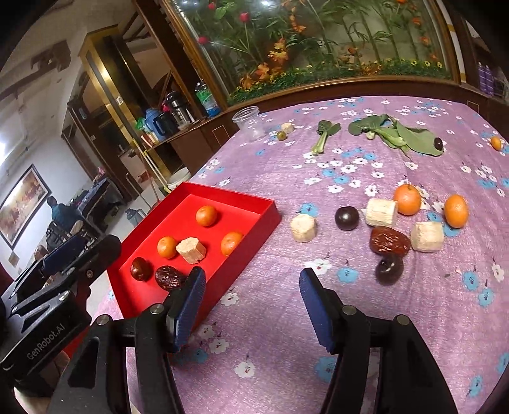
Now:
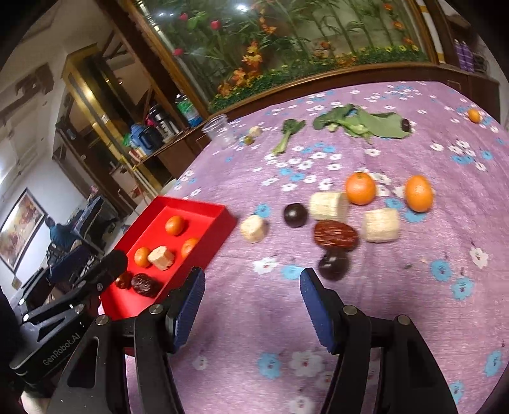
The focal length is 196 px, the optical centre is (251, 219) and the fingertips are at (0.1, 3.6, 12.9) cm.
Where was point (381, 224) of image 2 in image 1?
[430, 235]
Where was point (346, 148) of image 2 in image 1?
[386, 157]
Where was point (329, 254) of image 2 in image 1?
[386, 259]
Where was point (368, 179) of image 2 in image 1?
[416, 192]
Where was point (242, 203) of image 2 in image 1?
[284, 199]
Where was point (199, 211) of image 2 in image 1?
[237, 203]
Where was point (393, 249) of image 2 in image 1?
[434, 259]
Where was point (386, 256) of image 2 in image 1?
[430, 265]
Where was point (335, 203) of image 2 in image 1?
[391, 212]
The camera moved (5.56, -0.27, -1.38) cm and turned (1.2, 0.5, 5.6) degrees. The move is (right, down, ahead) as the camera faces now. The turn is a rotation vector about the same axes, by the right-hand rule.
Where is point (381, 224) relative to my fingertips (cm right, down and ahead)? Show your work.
Match in image 1: (430, 235)
Lens distortion: too large to triangulate
Estimated depth ~ 13.8 cm
Right of the camera ~ 10.9 cm
Down from the camera ~ 0.4 cm
Offset = (right, down, depth) - fingertips = (10.9, 0.4, 13.8) - (0.1, 3.6, 12.9) = (10.8, -3.2, 0.9) cm
Is that point where the fingertips would close? no
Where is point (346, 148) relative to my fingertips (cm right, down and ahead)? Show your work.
Match in image 1: (386, 157)
Lens distortion: too large to triangulate
Estimated depth ~ 26.2 cm
Right of the camera ~ 14.7 cm
Down from the camera ~ -11.1 cm
Offset = (right, down, depth) - fingertips = (14.7, -11.1, 26.2) - (0.1, 3.6, 12.9) = (14.6, -14.7, 13.3) cm
Is that point where the fingertips would close? no
